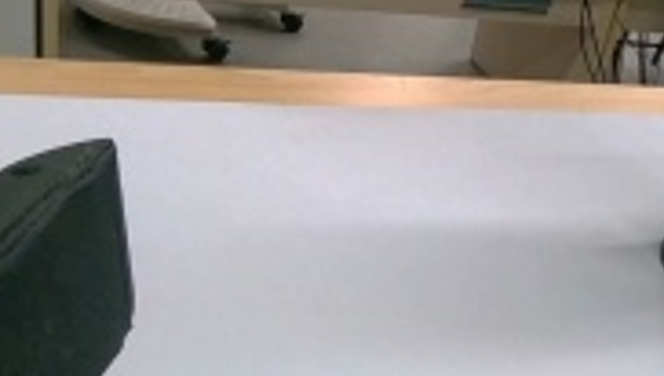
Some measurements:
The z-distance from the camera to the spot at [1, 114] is 39.5 centimeters.
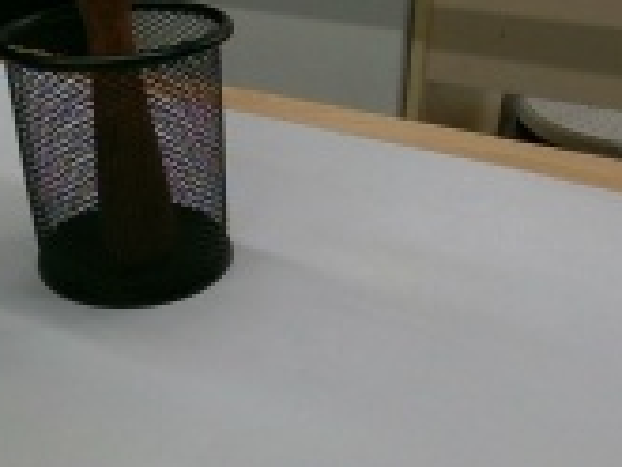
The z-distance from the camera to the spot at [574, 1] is 141.7 centimeters.
